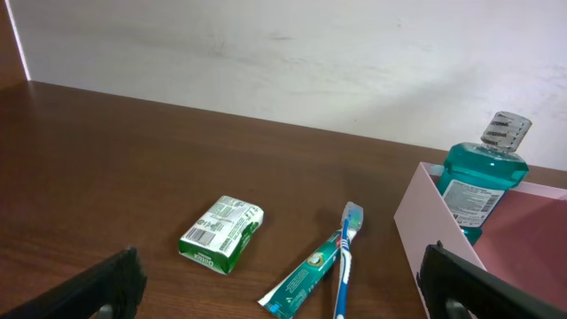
Does the end effector need a leftward or rightward shift to align with the bottle @ (487,169)?
(A) left (B) right
=> (B) right
gripper axis vs the toothpaste tube @ (282,300): inside 2 in?
(A) No (B) Yes
=> (A) No
From where this photo was taken, how far away is the white cap @ (508,127)?
(A) 7.6 in (B) 11.0 in
=> (B) 11.0 in
